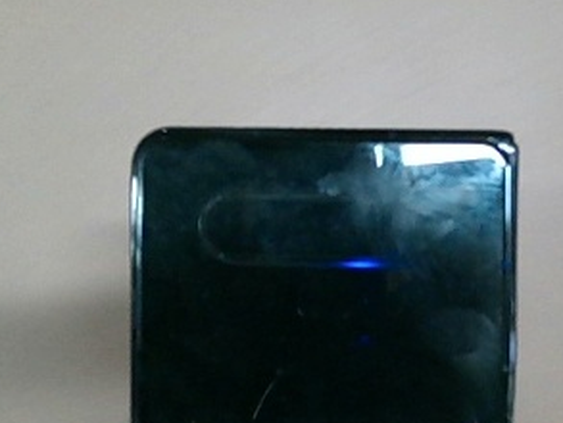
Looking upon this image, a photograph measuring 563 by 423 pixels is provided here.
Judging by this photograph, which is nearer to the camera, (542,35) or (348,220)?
(348,220)

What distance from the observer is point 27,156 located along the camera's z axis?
0.853ft

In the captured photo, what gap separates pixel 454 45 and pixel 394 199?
0.147 m

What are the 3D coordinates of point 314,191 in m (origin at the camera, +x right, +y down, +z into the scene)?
(0.006, -0.004, 0.132)

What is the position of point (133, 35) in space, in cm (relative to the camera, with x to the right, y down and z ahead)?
(-4.9, -5.9, 26.0)

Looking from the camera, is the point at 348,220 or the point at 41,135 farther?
the point at 41,135

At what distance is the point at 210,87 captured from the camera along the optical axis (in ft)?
0.853

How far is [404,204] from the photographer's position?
130 millimetres

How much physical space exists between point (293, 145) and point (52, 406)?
0.549 feet

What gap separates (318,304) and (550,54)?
0.568 feet

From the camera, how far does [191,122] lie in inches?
10.24

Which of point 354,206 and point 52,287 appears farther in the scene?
point 52,287

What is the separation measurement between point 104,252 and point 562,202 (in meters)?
0.161

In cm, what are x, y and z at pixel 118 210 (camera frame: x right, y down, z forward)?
(-5.4, 0.0, 26.0)

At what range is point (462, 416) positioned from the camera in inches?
5.04

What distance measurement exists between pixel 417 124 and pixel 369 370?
0.146 meters

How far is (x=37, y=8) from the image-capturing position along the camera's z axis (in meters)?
0.261

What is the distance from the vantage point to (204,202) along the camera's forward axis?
0.134m

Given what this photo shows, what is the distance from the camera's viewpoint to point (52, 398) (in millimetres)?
259

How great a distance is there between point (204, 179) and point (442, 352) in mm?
52

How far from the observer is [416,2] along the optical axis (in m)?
0.260
